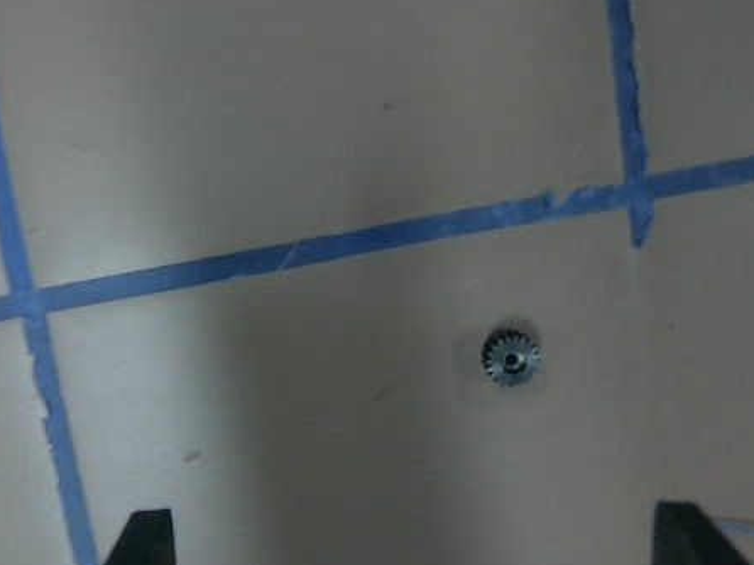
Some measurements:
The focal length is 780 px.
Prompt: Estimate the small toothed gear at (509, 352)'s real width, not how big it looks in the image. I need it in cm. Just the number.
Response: 2.5

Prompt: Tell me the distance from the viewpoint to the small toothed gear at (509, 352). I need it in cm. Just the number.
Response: 31.2

